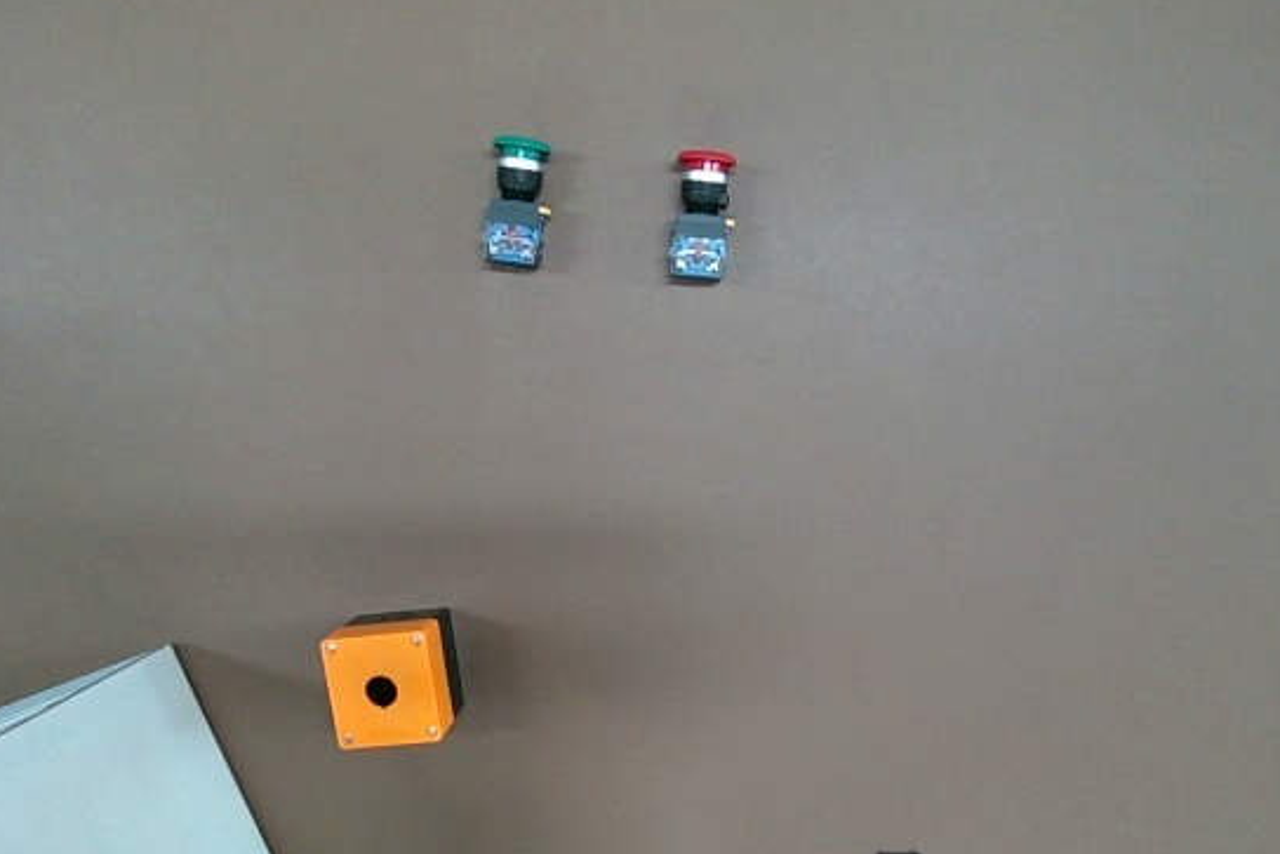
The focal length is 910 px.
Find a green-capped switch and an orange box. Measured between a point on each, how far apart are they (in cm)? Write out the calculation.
Green-capped switch: at (521, 201), depth ≈ 58.9 cm
Orange box: at (394, 676), depth ≈ 60.3 cm
Gap across the image ≈ 32.2 cm
Depth gap = 60.3 - 58.9 = 1.4 cm
Straight-line distance = √(gap across the image² + depth gap²) = √(32.2² + 1.4²) = 32.2 cm
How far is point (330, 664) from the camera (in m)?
0.605
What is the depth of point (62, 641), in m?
0.673
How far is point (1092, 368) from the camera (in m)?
0.614
